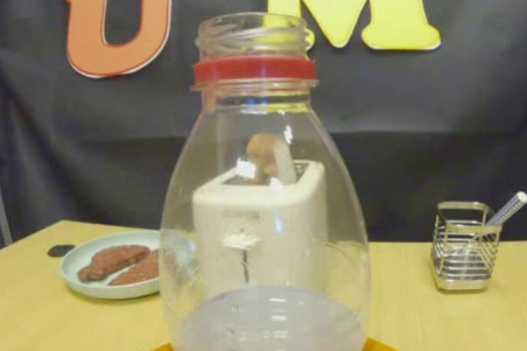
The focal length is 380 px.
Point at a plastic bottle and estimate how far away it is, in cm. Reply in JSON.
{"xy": [265, 268], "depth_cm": 9.6}
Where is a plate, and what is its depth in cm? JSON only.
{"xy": [146, 237], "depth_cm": 61.8}
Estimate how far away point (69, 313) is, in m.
0.419
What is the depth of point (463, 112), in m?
0.598
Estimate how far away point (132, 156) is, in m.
0.776
